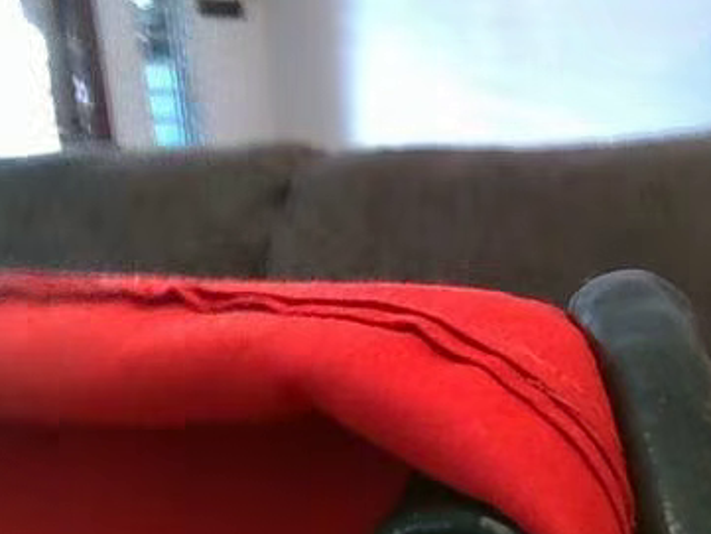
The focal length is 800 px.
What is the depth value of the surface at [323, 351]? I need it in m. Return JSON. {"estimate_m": 0.063}
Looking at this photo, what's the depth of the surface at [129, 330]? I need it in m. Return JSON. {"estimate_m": 0.073}
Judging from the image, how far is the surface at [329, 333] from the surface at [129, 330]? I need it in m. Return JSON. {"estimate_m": 0.020}
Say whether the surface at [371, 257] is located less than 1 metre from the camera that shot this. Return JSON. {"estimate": true}
